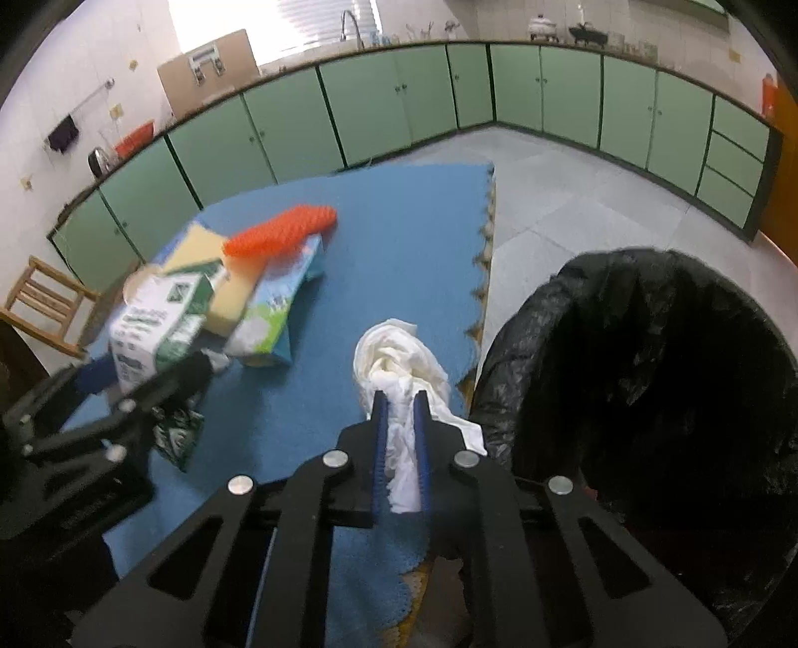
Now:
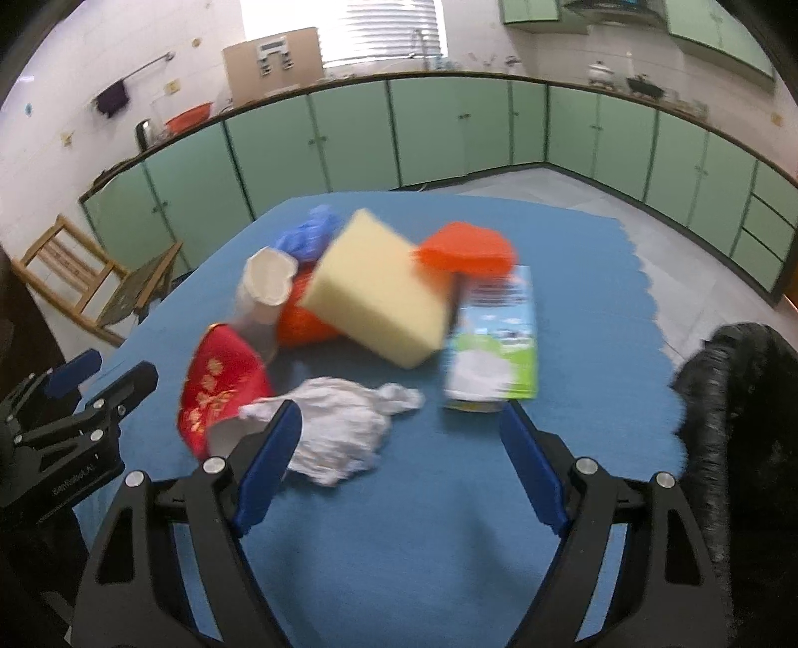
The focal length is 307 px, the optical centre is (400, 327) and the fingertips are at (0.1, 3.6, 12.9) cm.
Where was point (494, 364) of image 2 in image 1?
[258, 327]
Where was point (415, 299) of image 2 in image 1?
[222, 285]
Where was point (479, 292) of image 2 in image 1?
[275, 268]
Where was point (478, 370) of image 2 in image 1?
[248, 333]
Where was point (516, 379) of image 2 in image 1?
[266, 336]
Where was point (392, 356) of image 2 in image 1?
[217, 331]
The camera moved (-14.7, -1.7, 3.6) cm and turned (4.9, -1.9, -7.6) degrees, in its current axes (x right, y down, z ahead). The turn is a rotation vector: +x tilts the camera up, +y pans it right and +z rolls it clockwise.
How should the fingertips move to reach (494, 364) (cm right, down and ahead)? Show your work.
In image 1: (258, 327)
Lens distortion: too large to triangulate
Depth by eye ≈ 16.7 cm
Right of the camera ≈ 5.3 cm
Down from the camera ≈ 2.1 cm
Offset = (right, down, depth) - fingertips = (5.3, 2.1, 16.7) - (0.1, 3.6, 12.9) = (5.2, -1.5, 3.8) cm
Would the fingertips close on that exact spot? no
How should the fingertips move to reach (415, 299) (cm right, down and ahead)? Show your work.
In image 1: (222, 285)
Lens distortion: too large to triangulate
Depth by eye ≈ 19.8 cm
Right of the camera = (x - centre x) · depth / focal length = (415 - 400) · 19.8 / 307 = 1.0 cm
Down from the camera = (y - centre y) · depth / focal length = (299 - 327) · 19.8 / 307 = -1.8 cm
Offset = (right, down, depth) - fingertips = (1.0, -1.8, 19.8) - (0.1, 3.6, 12.9) = (0.9, -5.4, 6.9) cm
Would the fingertips close on that exact spot? no
